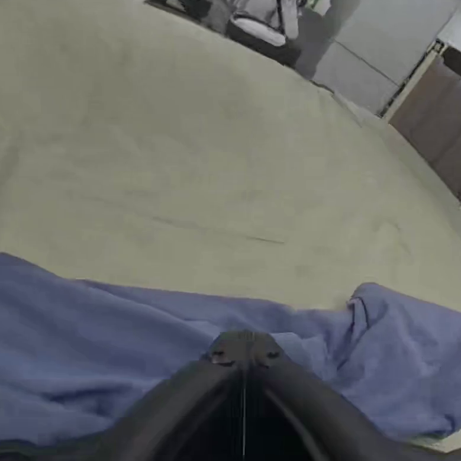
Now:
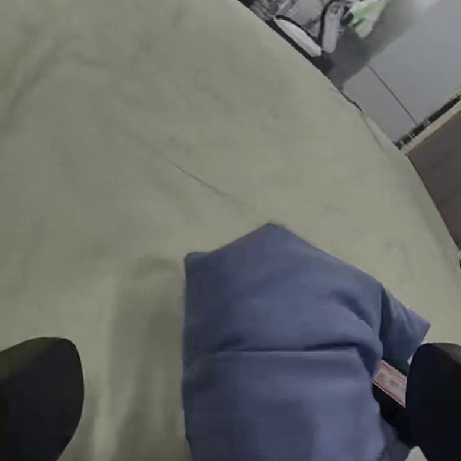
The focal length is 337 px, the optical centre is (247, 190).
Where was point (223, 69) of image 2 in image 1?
[178, 99]
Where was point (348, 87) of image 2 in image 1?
[321, 68]
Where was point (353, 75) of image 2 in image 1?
[323, 54]
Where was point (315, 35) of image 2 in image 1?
[276, 25]
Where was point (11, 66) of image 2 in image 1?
out of view
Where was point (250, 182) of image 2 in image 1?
[219, 206]
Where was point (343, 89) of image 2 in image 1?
[314, 73]
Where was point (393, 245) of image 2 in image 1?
[384, 220]
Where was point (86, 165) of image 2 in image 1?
[64, 238]
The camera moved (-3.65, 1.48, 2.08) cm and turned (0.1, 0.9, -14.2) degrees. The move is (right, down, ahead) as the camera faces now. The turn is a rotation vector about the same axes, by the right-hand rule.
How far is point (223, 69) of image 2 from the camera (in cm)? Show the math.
Same point in image 1: (178, 99)
Lens distortion: too large to triangulate
Estimated depth ≈ 41.6 cm
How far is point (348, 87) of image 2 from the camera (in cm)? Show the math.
Same point in image 1: (321, 68)
Lens distortion: too large to triangulate
Estimated depth ≈ 315.1 cm
